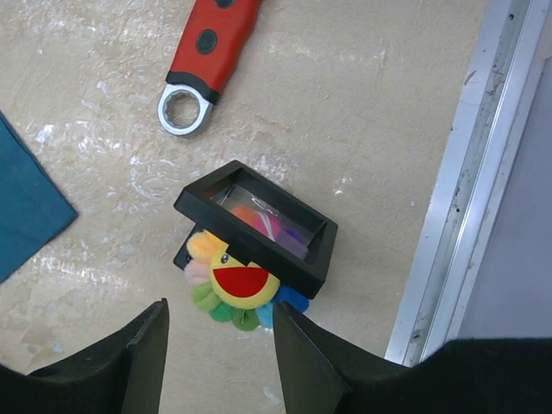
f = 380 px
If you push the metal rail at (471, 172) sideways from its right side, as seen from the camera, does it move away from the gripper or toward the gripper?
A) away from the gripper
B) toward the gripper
B
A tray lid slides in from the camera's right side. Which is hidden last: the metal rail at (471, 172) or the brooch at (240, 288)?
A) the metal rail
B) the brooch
B
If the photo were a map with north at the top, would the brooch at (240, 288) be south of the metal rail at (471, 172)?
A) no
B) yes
B
